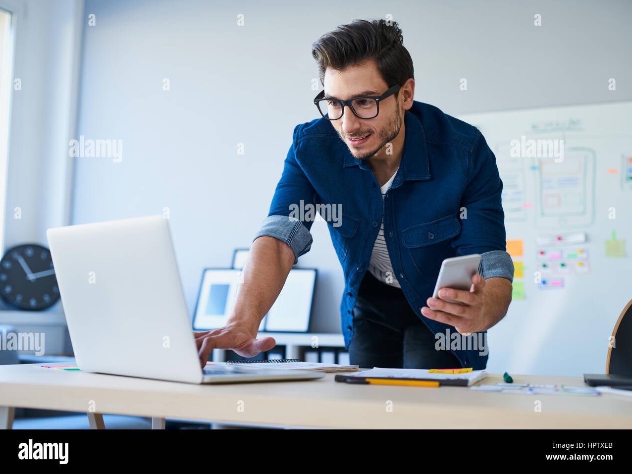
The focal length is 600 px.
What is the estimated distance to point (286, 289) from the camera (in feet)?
11.0

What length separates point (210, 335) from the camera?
3.38 feet

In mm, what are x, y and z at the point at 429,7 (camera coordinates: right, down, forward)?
(639, -1291, 3352)

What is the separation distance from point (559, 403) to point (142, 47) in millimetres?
3832

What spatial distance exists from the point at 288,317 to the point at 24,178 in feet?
6.48

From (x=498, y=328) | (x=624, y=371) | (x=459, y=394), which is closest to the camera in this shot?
(x=459, y=394)

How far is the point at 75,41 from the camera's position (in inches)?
157

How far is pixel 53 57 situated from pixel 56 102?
0.98 feet

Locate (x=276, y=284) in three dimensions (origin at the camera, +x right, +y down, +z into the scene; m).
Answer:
(-0.09, 0.11, 1.35)

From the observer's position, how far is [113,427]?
2431 mm

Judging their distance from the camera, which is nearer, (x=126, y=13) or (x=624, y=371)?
(x=624, y=371)

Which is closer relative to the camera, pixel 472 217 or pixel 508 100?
pixel 472 217

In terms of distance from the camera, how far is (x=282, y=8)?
364cm

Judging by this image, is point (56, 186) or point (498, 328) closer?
point (498, 328)

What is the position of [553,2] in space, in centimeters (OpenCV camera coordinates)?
(125, -124, 315)

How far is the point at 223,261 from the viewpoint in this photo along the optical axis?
11.7ft

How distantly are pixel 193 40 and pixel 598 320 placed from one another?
2.88 metres

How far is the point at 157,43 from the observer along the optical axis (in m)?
3.92

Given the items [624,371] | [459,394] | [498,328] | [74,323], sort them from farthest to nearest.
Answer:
[498,328]
[624,371]
[74,323]
[459,394]

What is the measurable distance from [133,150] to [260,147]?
898 mm

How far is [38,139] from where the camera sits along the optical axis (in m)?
3.89

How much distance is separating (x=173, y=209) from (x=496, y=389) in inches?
123

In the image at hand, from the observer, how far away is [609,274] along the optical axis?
2.88 metres
